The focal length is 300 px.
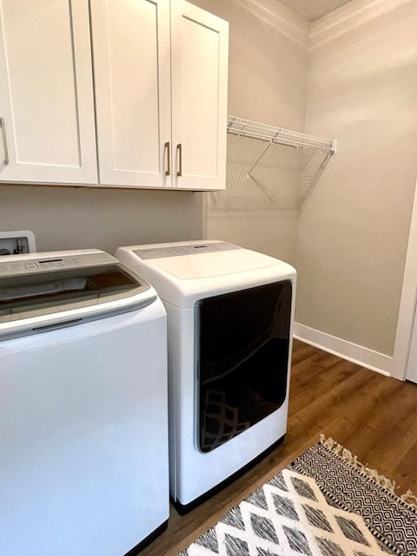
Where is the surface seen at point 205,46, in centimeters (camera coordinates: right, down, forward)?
(-2, -117, 146)

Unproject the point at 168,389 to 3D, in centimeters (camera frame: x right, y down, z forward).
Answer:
(-16, 44, 123)

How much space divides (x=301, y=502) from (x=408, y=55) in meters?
2.70

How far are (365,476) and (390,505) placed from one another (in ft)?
0.48

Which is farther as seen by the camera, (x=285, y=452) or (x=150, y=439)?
(x=285, y=452)

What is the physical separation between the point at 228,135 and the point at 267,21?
0.89 metres

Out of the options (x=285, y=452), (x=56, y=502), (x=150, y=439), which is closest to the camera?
(x=56, y=502)

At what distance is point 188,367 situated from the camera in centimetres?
116

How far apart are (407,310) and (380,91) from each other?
1584 millimetres

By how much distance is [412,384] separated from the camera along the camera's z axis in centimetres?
228

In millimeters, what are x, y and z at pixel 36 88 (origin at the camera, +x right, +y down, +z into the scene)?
(-635, -701, 1064)

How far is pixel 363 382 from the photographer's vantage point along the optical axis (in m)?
2.29

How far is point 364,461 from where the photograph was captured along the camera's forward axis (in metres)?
1.64

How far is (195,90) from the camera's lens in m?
1.49

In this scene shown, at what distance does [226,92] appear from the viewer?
1.61 m

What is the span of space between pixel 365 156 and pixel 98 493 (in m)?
2.57

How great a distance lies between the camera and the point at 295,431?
1.82 meters

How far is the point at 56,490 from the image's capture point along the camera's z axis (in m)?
0.89

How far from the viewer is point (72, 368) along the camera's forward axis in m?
0.85

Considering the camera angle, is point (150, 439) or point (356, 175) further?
point (356, 175)

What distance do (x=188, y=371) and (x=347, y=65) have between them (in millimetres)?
2533

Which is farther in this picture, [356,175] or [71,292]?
[356,175]

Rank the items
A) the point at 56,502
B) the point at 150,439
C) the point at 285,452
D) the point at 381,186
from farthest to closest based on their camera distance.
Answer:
the point at 381,186, the point at 285,452, the point at 150,439, the point at 56,502
